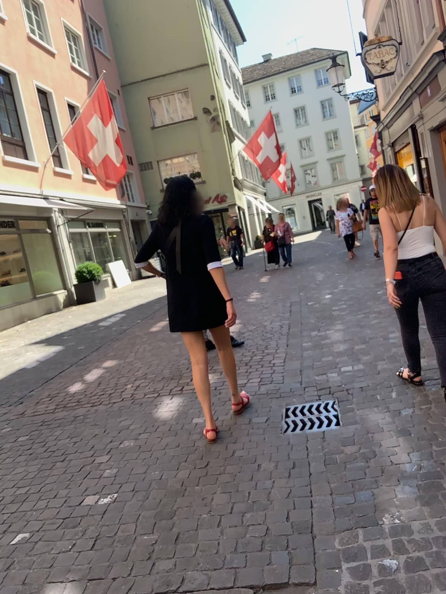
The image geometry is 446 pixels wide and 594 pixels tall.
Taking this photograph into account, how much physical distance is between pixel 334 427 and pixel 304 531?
1.07m

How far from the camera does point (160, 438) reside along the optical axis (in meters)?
3.37

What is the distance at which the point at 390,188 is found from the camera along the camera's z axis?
3117 millimetres

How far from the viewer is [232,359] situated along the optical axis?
3639 millimetres

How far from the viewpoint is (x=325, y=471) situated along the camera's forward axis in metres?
2.57

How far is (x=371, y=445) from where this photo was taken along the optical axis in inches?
108

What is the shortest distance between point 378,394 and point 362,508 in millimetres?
1351

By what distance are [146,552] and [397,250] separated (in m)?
2.21

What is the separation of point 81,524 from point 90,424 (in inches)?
57.5

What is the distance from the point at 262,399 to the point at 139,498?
1445 millimetres

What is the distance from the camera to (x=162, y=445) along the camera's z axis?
3.24 m

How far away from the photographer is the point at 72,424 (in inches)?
155

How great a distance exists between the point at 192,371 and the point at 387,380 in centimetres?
148

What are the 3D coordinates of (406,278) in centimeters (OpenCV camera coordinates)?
(113, -10, 307)

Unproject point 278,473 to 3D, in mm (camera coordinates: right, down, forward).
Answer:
(291, 946, 2635)

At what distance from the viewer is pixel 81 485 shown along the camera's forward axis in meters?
2.86

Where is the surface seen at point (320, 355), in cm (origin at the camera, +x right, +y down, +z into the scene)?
(92, 57, 470)

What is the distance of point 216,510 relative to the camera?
2381mm
